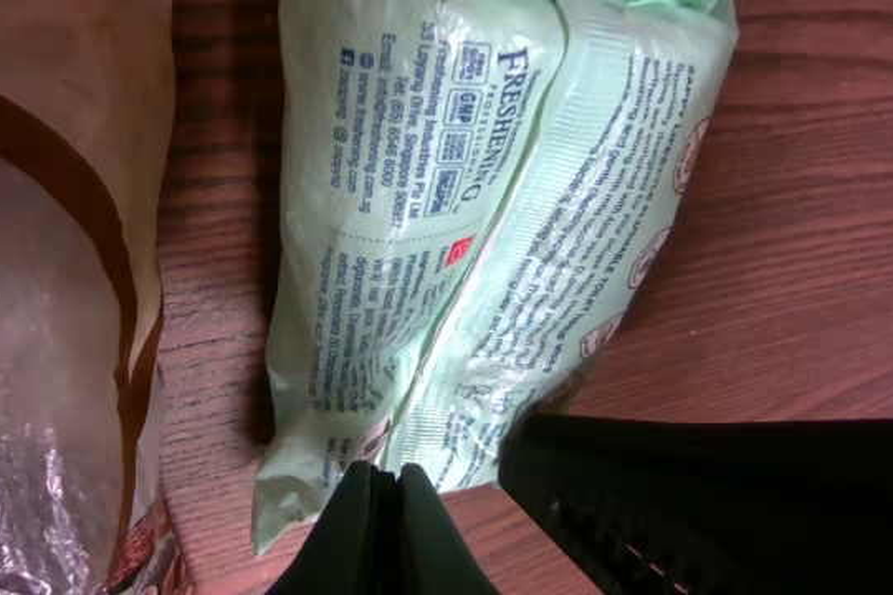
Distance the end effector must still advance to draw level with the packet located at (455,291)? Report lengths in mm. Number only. 14
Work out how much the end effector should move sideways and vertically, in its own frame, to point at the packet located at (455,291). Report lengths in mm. 13 right and 32 up
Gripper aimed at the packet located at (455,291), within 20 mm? nope
